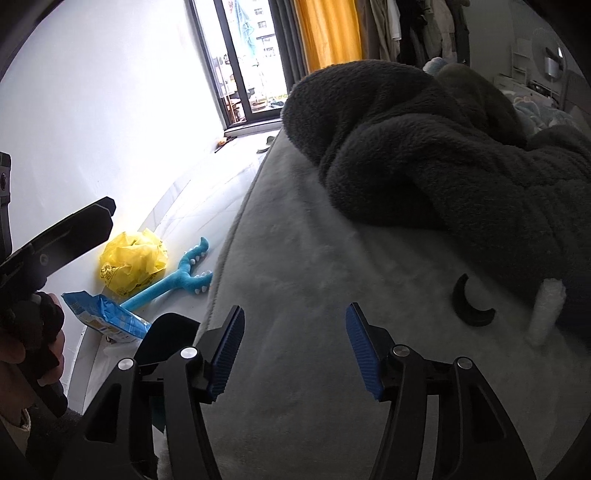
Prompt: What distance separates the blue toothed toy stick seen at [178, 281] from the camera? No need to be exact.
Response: 776 mm

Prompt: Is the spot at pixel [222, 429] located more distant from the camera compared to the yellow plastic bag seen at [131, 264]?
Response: no

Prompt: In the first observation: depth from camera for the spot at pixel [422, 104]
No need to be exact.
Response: 188 mm

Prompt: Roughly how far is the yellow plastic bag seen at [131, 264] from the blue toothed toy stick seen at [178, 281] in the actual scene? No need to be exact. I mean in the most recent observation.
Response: 244 mm

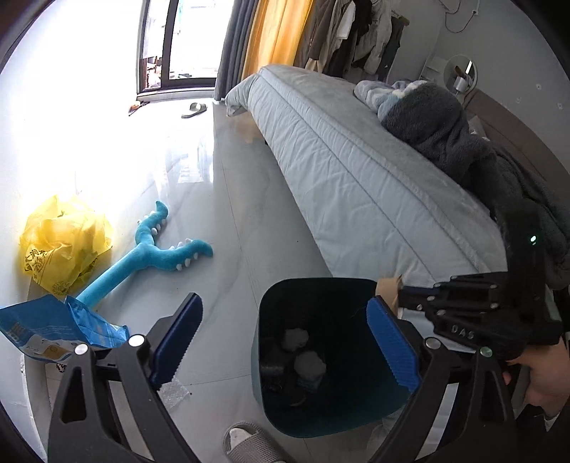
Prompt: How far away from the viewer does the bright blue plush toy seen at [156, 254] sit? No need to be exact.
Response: 528 mm

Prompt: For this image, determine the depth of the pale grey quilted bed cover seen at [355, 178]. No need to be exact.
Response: 368 mm

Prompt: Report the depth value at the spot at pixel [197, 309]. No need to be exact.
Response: 102 mm

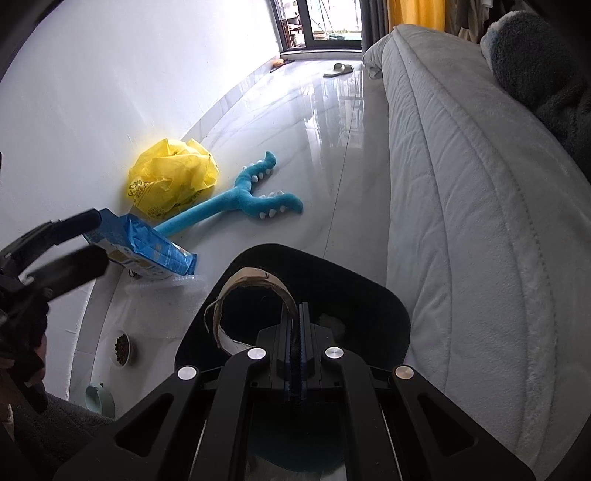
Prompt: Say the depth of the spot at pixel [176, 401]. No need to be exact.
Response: 51 mm

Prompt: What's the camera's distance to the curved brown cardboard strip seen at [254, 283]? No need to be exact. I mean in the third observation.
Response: 110 mm

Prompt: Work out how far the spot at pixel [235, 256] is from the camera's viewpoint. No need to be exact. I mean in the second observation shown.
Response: 640 mm

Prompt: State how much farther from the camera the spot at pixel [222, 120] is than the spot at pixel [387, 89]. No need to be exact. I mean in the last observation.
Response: 520 mm

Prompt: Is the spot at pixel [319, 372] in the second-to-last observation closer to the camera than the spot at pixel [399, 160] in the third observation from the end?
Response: no

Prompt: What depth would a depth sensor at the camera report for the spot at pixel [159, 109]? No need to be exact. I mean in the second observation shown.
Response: 1265 mm

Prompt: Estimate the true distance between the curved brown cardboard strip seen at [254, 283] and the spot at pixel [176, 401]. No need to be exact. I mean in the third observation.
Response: 68 mm

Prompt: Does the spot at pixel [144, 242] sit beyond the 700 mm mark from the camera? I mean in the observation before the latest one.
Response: no

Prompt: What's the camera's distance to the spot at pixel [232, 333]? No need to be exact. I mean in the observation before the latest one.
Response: 493 mm

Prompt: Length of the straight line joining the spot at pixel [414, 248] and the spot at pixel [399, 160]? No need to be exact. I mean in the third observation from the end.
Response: 95 mm

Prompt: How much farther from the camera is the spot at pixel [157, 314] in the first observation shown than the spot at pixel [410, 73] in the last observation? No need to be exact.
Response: 452 mm

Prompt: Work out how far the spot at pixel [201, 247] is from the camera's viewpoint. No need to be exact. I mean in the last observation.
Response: 642 mm

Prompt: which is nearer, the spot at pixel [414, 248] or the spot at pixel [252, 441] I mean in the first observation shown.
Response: the spot at pixel [252, 441]

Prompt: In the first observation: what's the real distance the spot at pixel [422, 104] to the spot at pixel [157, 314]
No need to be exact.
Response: 963 mm

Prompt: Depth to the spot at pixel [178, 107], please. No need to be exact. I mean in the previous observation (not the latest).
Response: 1311 mm

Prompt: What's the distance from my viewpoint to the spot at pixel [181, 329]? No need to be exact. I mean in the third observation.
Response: 525 mm

